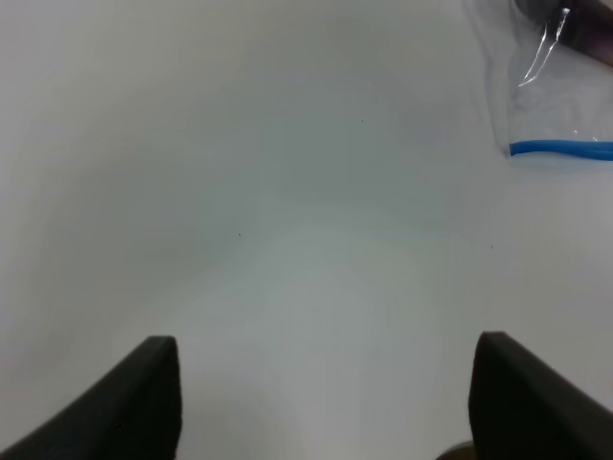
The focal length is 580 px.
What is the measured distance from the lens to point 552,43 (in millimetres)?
561

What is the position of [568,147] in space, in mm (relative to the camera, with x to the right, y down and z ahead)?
(217, -66, 486)

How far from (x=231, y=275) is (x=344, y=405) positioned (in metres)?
0.117

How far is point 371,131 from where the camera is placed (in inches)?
19.03

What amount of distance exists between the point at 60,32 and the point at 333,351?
14.84 inches

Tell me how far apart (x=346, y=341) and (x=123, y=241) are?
0.563ft

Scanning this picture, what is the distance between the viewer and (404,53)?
1.736 feet

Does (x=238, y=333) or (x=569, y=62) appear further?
(x=569, y=62)

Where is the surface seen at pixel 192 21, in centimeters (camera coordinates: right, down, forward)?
(-10.4, -18.8, 53.7)

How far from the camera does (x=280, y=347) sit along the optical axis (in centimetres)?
38.5

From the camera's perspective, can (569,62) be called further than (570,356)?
Yes

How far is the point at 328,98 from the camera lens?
495 mm

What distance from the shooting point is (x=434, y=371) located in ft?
1.239

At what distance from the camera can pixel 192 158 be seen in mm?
451

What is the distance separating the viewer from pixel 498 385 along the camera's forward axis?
0.347 feet

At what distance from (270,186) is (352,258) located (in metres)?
0.084

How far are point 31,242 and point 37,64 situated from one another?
180mm

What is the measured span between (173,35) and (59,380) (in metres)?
0.313

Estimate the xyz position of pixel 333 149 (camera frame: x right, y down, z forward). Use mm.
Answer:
(23, -63, 470)

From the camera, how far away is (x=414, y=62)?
1.718 feet
